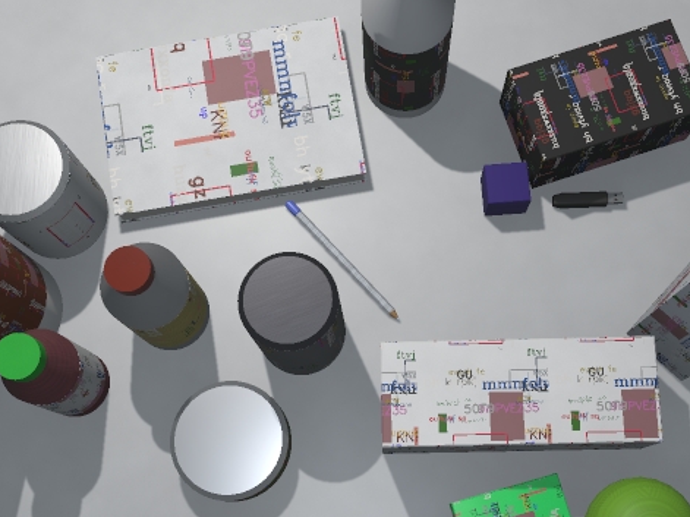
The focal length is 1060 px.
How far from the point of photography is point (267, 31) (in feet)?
2.766

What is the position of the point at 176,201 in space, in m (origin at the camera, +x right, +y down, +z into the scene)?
(-0.129, -0.044, 0.811)

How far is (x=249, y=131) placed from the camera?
0.823m

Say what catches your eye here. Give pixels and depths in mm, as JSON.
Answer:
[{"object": "bottle", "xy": [52, 372], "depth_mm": 693}, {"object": "can", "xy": [293, 312], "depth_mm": 684}]

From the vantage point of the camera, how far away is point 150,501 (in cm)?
77.8

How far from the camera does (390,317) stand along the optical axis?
2.640 ft

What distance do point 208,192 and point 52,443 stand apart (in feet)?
0.725

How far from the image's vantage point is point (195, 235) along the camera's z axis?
82.7 cm

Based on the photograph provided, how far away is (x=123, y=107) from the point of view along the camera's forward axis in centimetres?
83.2

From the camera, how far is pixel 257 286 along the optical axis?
68.9 centimetres

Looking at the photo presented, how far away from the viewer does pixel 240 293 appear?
0.690 metres

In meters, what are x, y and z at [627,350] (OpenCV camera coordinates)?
(0.194, 0.063, 0.722)
